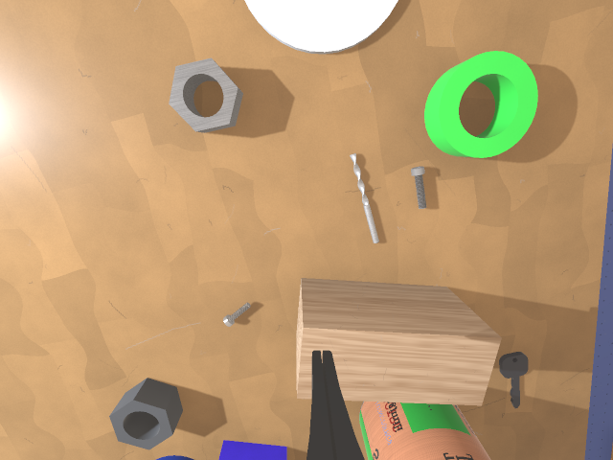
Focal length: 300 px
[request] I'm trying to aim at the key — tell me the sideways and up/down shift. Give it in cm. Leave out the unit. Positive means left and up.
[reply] [-15.4, -8.8]
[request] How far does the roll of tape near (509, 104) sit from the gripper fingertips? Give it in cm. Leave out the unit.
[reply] 16.8
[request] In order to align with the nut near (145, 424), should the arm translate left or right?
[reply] left
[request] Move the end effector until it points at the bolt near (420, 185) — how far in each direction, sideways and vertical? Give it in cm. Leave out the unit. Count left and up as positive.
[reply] [-6.6, 5.2]
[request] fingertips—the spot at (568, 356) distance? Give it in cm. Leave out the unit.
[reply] 23.3
